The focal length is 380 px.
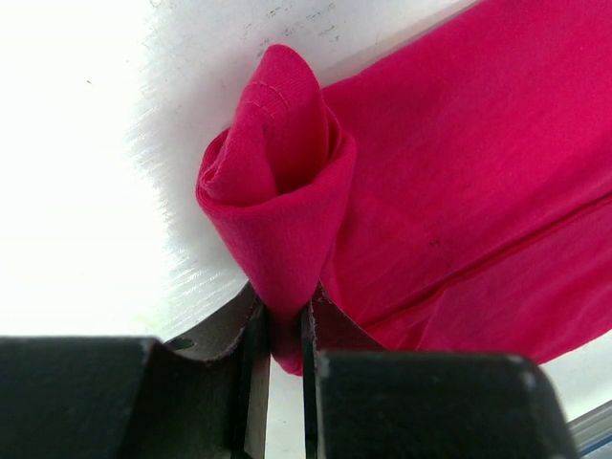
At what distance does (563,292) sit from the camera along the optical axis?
20.5 cm

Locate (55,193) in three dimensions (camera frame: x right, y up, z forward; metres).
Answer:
(-0.079, 0.012, 0.117)

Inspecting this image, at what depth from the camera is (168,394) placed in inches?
1.63

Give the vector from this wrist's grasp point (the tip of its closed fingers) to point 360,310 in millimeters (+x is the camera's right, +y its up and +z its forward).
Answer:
(33, -20, 29)

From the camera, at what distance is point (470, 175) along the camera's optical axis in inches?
5.93

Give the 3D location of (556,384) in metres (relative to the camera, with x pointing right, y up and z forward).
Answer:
(0.192, -0.117, 0.282)

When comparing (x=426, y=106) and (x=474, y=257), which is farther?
(x=474, y=257)

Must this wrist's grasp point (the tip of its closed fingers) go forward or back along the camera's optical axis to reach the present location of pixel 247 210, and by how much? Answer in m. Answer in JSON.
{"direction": "back", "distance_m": 0.044}

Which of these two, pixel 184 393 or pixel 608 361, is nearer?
pixel 184 393

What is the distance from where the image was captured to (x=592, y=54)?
0.437 ft

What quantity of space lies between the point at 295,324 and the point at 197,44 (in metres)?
0.089

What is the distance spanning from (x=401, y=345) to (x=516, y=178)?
99 mm

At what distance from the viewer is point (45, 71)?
100 millimetres

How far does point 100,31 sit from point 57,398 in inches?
3.95

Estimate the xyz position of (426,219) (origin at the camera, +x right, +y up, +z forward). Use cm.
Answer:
(5.1, 0.5, 15.8)

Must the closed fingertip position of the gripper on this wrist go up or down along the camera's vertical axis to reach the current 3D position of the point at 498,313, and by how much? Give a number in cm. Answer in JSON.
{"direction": "down", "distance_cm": 2.7}

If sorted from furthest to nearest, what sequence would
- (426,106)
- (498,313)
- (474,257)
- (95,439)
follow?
(498,313) → (474,257) → (426,106) → (95,439)

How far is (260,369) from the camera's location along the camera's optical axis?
9.5 cm

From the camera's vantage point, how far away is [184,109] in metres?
0.114

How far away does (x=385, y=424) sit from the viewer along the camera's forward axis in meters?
0.030

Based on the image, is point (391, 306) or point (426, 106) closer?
point (426, 106)

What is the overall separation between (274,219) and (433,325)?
0.127 metres

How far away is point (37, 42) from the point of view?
0.315ft

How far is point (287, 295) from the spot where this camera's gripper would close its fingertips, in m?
0.031

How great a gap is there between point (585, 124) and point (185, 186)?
0.159m

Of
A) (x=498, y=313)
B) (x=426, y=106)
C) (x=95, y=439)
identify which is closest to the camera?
(x=95, y=439)

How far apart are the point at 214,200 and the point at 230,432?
62 mm
